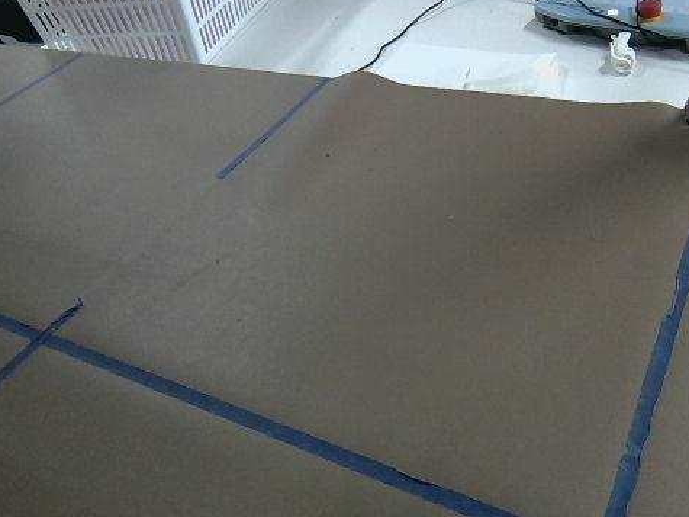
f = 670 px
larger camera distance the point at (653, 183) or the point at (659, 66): The point at (659, 66).
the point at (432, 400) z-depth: 38 cm.
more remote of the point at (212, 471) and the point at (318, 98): The point at (318, 98).
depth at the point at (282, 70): 101 cm.
